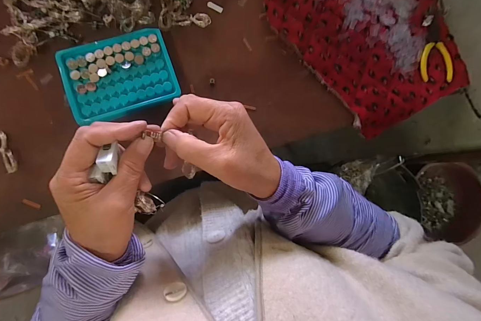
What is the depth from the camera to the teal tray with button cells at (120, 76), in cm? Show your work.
Edges: (64, 92), (171, 61)
Physical size across the line of sight ≈ 14.6 cm
Size in the image = √((171 - 64)² + (92 - 61)²) = 111 px
Focal length ≈ 260 px
Distance from the camera = focal length · physical size / size in the image = 260 · 14.6 / 111 = 34.2 cm
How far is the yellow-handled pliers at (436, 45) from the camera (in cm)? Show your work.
Edges: (432, 18), (449, 82)
Physical size across the line of sight ≈ 10.4 cm
Size in the image = √((449 - 432)² + (82 - 18)²) = 66 px
Distance from the camera = focal length · physical size / size in the image = 260 · 10.4 / 66 = 41.0 cm
